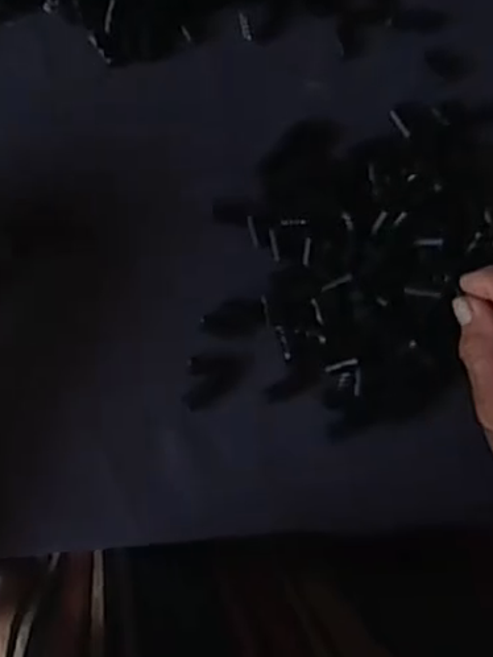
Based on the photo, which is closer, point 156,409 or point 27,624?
point 27,624

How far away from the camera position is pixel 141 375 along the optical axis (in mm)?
403

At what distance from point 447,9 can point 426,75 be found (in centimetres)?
4.1

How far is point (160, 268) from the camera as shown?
16.02 inches

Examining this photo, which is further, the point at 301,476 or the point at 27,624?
the point at 301,476

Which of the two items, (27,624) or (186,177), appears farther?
(186,177)

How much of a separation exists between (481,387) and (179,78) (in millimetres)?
213

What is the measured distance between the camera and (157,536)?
39.3cm

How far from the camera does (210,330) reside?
41.3 cm

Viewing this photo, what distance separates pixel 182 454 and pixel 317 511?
73mm

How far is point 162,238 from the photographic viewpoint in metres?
0.408

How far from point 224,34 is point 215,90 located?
0.106ft

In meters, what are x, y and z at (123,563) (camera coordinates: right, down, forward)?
(-0.062, 0.117, 0.402)

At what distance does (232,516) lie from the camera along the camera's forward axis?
1.327ft

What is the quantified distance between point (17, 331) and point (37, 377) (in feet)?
0.081

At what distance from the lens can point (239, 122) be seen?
16.60 inches

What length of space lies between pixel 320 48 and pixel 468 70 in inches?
3.24

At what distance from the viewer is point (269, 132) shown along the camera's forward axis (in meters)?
0.424

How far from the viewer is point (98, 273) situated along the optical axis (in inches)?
15.80

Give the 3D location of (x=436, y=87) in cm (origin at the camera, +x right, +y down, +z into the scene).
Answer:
(10.0, -12.9, 45.1)

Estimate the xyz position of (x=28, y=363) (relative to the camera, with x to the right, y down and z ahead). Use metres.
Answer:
(-0.108, 0.017, 0.394)
